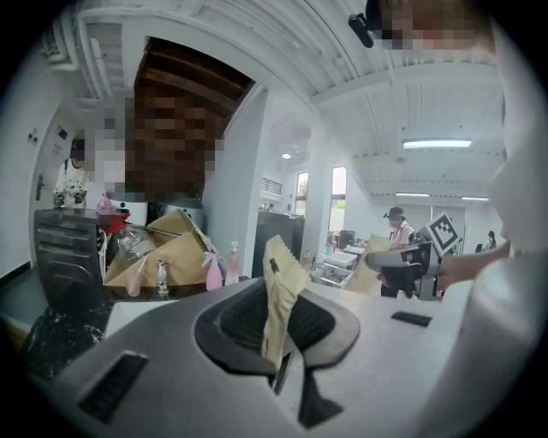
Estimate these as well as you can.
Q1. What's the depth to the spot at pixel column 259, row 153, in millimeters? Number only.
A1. 1100

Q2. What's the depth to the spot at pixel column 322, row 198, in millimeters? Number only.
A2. 1536

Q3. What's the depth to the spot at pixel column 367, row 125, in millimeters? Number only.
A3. 1634

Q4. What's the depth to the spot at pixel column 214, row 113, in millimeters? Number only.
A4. 1368

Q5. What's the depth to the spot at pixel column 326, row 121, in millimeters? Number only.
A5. 1610

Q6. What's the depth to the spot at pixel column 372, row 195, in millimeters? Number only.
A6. 4829

